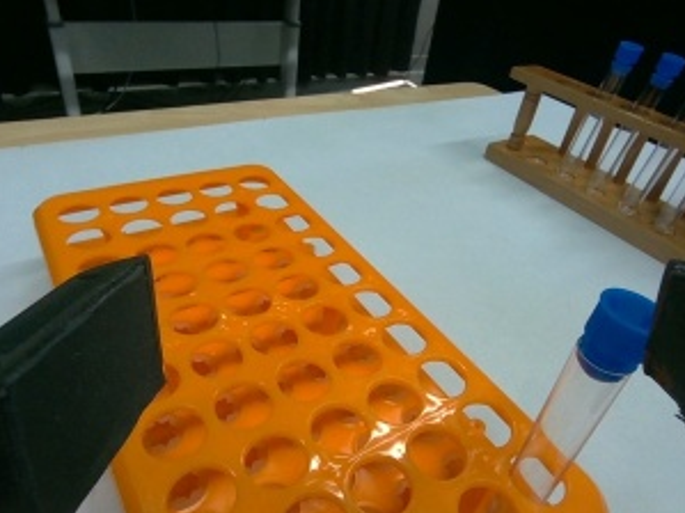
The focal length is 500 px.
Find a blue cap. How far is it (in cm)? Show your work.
Position in the image: (612, 342)
Edge pixels: (602, 378), (631, 291)
Apparent size = sqrt((631 - 602)^2 + (378 - 291)^2) = 92 px
Actual size: about 2.2 cm
Depth = focal length * actual size / apparent size = 500 * 2.2 / 92 = 12.0 cm
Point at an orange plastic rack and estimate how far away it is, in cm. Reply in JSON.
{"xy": [326, 422], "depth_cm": 16.3}
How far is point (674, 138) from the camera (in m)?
0.338
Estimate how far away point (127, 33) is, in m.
1.540
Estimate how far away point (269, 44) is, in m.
1.806
